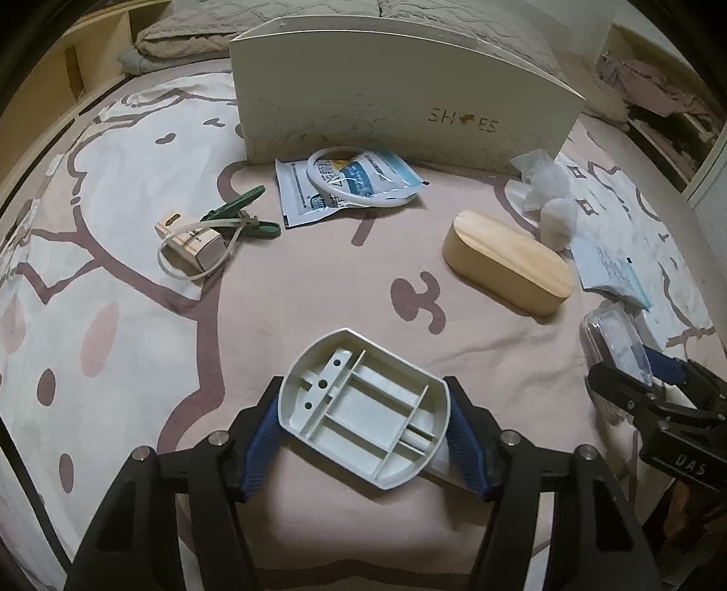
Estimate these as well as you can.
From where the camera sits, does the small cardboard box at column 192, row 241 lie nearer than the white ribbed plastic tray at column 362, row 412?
No
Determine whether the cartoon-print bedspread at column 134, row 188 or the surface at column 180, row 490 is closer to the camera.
surface at column 180, row 490
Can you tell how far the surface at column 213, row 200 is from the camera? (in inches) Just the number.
7.3
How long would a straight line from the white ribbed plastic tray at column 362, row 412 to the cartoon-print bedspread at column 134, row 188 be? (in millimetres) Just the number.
271
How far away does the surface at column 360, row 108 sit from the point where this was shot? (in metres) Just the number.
0.168
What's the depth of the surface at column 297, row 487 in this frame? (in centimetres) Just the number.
9.9
